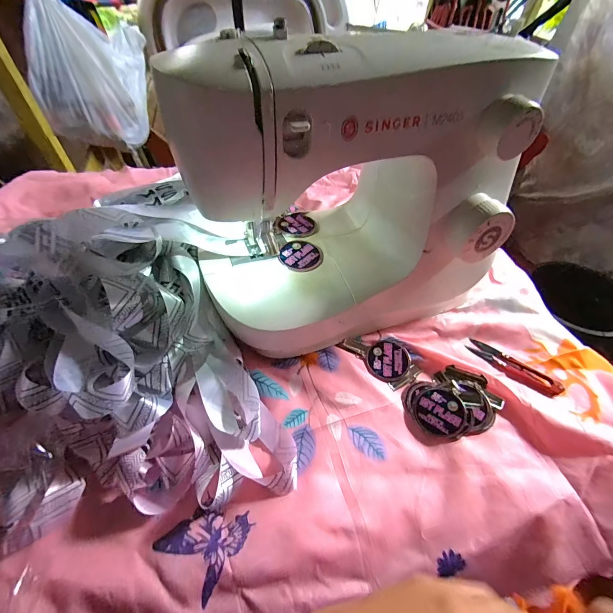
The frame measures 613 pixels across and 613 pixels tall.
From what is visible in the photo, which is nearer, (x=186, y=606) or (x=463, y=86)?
(x=186, y=606)

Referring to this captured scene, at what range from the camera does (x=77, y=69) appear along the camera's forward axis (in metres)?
0.940

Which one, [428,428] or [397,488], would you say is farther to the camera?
[428,428]

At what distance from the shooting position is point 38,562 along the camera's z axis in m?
0.251

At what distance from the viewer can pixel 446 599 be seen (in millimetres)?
166

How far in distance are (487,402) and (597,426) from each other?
10.5cm

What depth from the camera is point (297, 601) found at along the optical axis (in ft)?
0.833

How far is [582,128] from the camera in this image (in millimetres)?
1139

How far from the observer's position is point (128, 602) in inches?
9.51

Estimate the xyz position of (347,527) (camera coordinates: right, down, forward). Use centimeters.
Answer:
(3.4, 18.5, 27.7)

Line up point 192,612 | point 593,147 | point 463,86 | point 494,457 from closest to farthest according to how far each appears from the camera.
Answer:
point 192,612
point 463,86
point 494,457
point 593,147

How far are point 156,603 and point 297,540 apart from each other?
110 mm

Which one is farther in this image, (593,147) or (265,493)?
(593,147)

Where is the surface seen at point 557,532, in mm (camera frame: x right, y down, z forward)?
(218, 196, 286)

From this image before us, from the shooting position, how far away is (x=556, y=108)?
3.782ft

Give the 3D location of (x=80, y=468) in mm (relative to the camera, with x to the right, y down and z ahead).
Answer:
(-198, 142, 289)

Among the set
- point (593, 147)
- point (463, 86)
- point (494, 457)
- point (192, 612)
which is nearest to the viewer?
point (192, 612)

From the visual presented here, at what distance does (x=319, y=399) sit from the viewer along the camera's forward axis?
0.353m

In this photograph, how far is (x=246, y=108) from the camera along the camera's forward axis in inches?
8.88

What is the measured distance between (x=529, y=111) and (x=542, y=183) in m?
1.291

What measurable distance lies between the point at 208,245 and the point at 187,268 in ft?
0.126

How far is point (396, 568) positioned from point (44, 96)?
4.462 feet

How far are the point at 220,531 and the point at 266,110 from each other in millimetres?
326
